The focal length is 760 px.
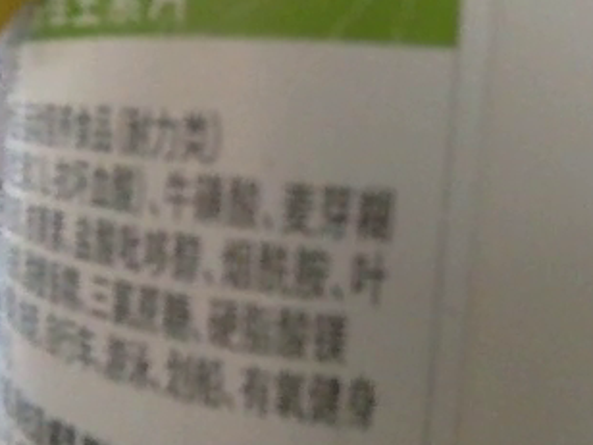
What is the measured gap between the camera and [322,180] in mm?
43

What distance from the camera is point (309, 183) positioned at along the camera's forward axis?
0.043 m

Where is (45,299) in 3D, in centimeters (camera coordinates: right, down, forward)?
(-1.6, 0.5, 5.0)

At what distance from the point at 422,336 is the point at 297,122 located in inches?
0.55

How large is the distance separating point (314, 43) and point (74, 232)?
0.019m

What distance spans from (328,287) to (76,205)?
0.017 m

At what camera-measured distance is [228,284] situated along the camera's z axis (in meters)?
0.044

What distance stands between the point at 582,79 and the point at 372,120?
0.012 metres

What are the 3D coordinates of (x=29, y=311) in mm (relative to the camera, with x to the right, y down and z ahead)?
(-18, 6, 51)

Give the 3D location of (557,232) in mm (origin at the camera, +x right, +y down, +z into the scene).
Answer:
(15, 1, 43)

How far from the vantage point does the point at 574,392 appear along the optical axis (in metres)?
0.043

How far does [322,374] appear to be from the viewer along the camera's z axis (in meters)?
0.043

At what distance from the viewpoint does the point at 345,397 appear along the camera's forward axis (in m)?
0.043

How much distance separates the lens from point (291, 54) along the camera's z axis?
0.139 feet

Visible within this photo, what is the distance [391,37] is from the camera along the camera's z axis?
0.137 feet

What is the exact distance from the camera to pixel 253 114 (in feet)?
0.141
